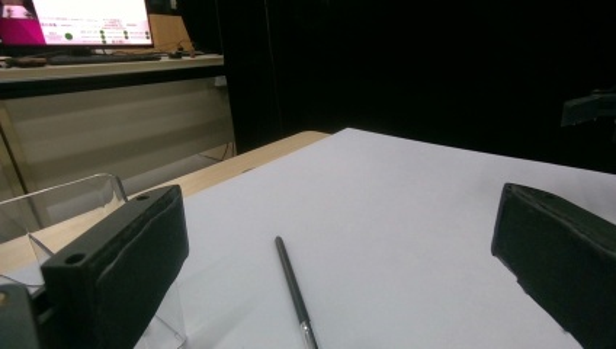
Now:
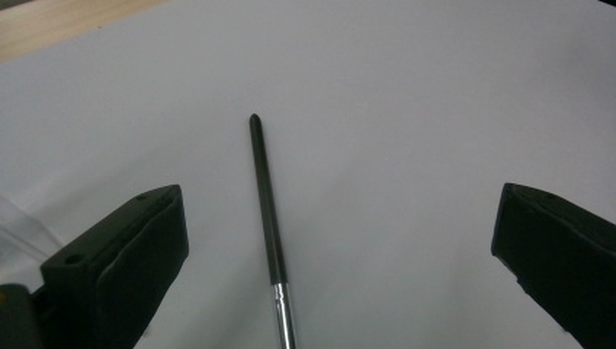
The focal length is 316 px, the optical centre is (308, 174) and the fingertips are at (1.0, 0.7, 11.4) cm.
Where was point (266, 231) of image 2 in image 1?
[292, 296]
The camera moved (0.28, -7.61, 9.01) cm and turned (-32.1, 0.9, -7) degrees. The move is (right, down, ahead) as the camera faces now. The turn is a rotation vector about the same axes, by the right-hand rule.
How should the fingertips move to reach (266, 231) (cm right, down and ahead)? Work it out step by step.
Match in image 1: (292, 296)
Lens distortion: small
Corrected for the turn = (292, 296) rotated by (32.1, -0.9, 7) degrees = (284, 110)
Shift in y = 110 - 231 = -121 px
Pixels from centre = 110 - 174 = -64 px
Depth = (focal length * move down - pixels from centre * move ahead) / shift = (316 * (-7.61) - (-64) * 9.01) / (-121) = (-2404.76 - (-576.64)) / (-121) = -1828.12 / (-121) = 15.1 cm
Right of the camera = (x - centre x) * depth / focal length = (266 - 308) * 15.1 / 316 = -2.0 cm
Down from the camera = (y - centre y) * depth / focal length = (231 - 174) * 15.1 / 316 = 2.7 cm
Offset = (right, down, depth) - fingertips = (-2.0, 2.7, 15.1) - (1.0, 0.7, 11.4) = (-3.0, 2.0, 3.7) cm
Is that point where the fingertips would close? no
